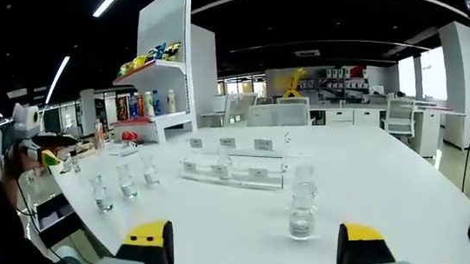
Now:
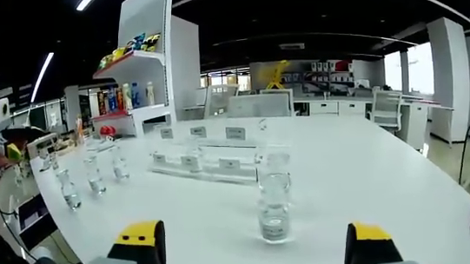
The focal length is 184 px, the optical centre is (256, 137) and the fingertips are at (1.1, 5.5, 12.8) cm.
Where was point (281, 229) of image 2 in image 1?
[308, 227]
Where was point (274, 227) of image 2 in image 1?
[302, 225]
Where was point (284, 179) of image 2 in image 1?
[312, 187]
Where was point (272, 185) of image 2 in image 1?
[301, 192]
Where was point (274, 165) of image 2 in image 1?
[300, 175]
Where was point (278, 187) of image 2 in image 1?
[306, 193]
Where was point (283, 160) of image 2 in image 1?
[309, 170]
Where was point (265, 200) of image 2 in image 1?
[295, 203]
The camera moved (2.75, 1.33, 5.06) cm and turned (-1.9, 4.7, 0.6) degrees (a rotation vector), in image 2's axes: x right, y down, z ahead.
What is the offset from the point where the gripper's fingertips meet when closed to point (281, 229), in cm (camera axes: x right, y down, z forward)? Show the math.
Same point in image 1: (308, 227)
Lens distortion: too large to triangulate
Depth by eye ≈ 21.5 cm
Right of the camera ≈ 3.3 cm
Down from the camera ≈ 12.0 cm
Offset = (right, down, depth) - fingertips = (3.3, 12.0, 21.5) - (1.1, 5.5, 12.8) = (2.2, 6.5, 8.7) cm
Is that point where the fingertips would close? no
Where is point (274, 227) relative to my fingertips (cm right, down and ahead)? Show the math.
Same point in image 1: (302, 225)
Lens distortion: too large to triangulate
Depth by eye ≈ 21.4 cm
Right of the camera ≈ 2.4 cm
Down from the camera ≈ 11.5 cm
Offset = (right, down, depth) - fingertips = (2.4, 11.5, 21.4) - (1.1, 5.5, 12.8) = (1.3, 6.0, 8.6) cm
Is that point where the fingertips would close? no
